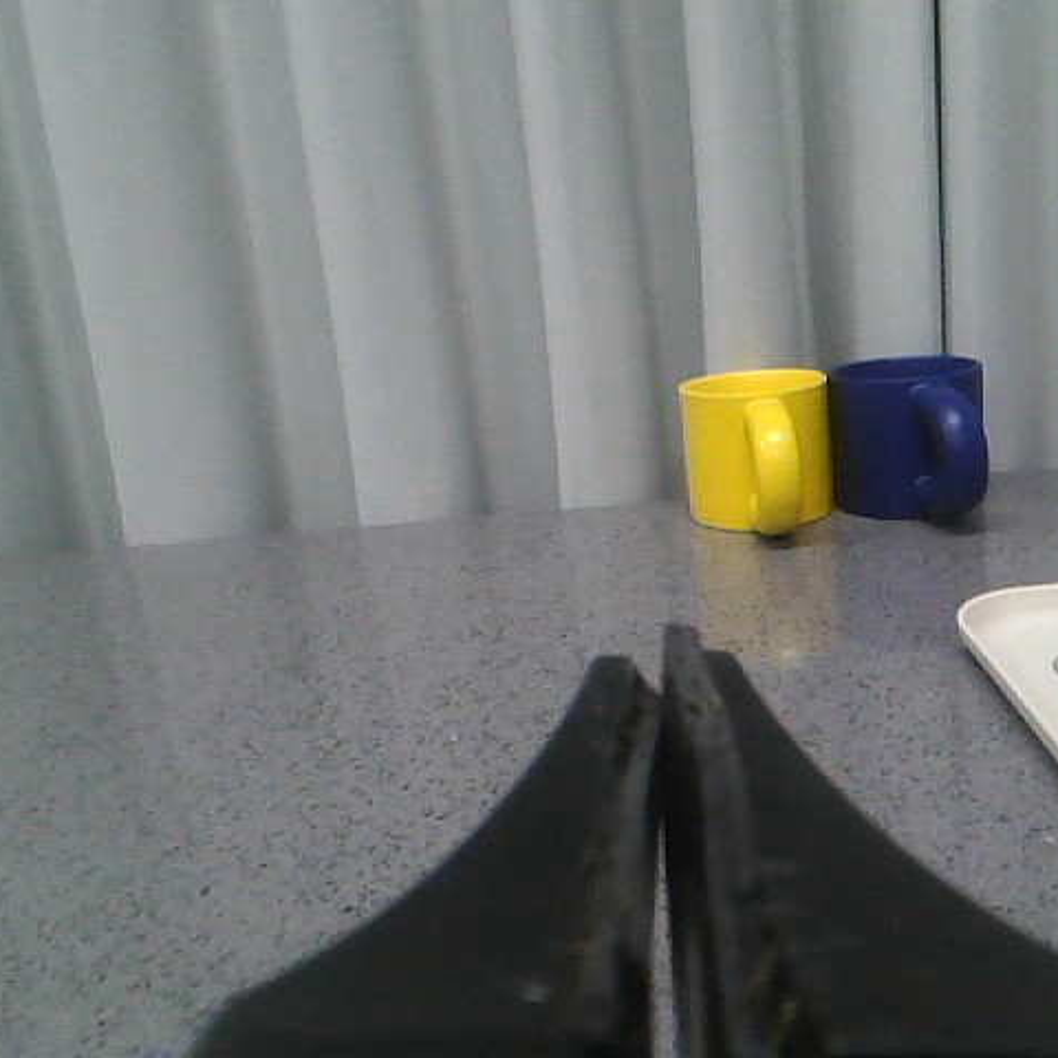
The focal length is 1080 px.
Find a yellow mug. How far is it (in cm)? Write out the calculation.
Location: (754, 424)
Edges: (686, 457), (829, 448)
Size in pixels = √((829 − 686)² + (457 − 448)²) = 143 px
Physical size ≈ 8.4 cm
Depth = focal length × physical size ÷ size in pixels = 1080 × 8.4 ÷ 143 = 63.4 cm
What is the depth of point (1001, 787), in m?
0.335
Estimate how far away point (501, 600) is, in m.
0.548
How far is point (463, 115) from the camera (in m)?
0.687
